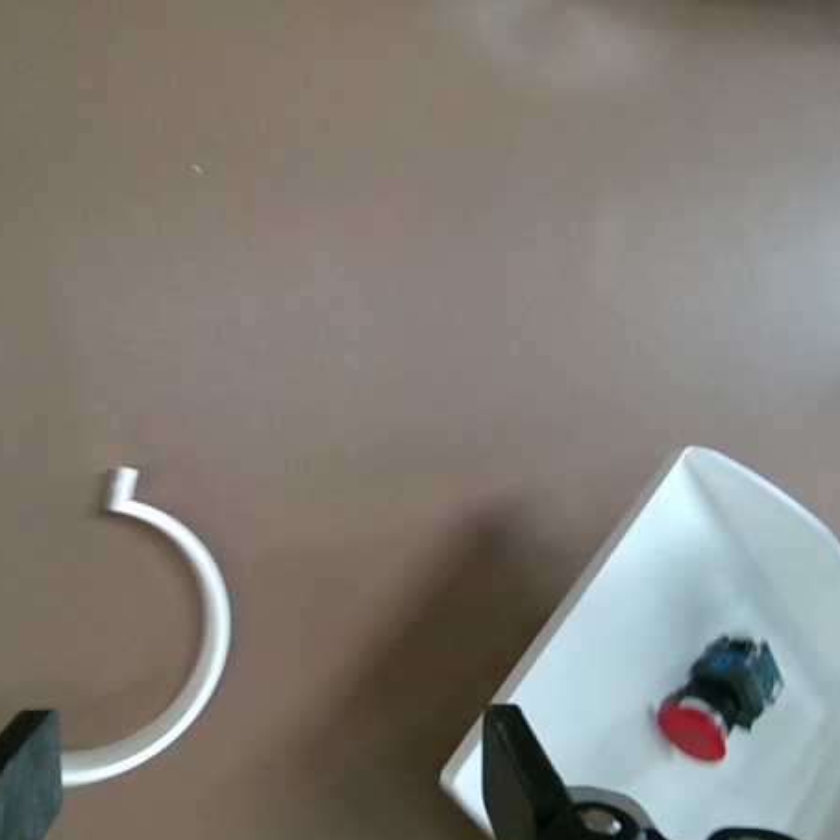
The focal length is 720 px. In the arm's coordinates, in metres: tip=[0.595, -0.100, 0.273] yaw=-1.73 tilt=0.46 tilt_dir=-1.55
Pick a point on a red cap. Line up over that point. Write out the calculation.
Red cap: at (691, 722)
Going straight down, the gripper lands at: (92, 560)
Gap right in the image ≈ 0.321 m
Gap up in the image ≈ -0.105 m
Image right, in the arm's axes = (cos(yaw), sin(yaw)) = (cos(-1.73), sin(-1.73)) = (-0.159, -0.987)
Image up, in the arm's axes = (-sin(yaw), cos(yaw)) = (0.987, -0.159)
Move = gap right * image right + gap up * image up = 0.321 * (-0.159, -0.987) + (-0.105) * (0.987, -0.159) = (-0.155, -0.300) m
Goal = tip + move = (0.595, -0.100) + (-0.155, -0.300) = (0.440, -0.400) m
Distance to move = sqrt((-0.155)^2 + (-0.300)^2) = 0.338 m
Lined up to begin with (within 0.02 m)? 0.338 >= 0.02, so no
